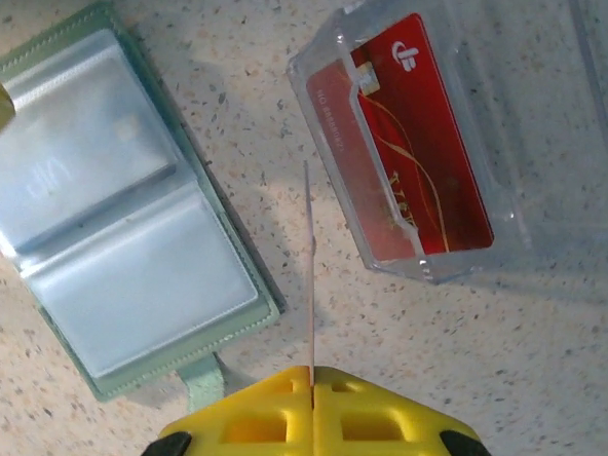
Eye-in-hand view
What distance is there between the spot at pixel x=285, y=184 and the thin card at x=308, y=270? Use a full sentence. distance from the spot at pixel x=285, y=184 to the thin card at x=308, y=270 is roughly 4 centimetres
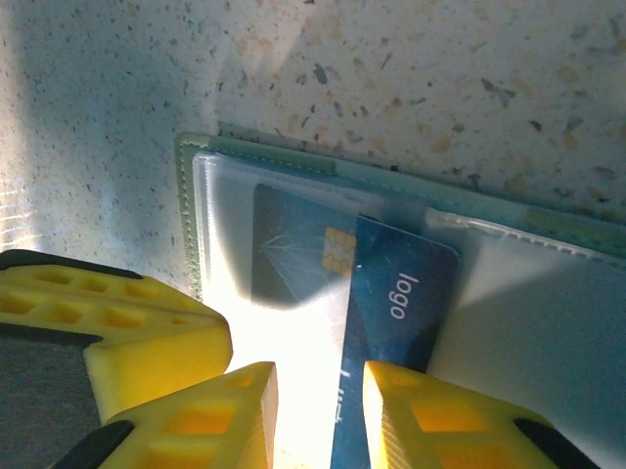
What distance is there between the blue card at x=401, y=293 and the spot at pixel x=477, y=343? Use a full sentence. distance from the blue card at x=401, y=293 to the spot at pixel x=477, y=343 is roughly 2 centimetres
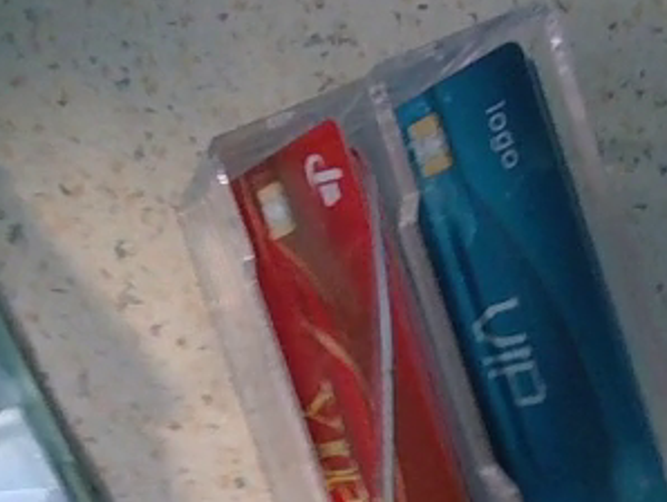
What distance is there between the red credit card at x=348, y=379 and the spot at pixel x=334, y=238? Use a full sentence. distance from the red credit card at x=348, y=379 to the spot at pixel x=334, y=238 is roughly 3 centimetres
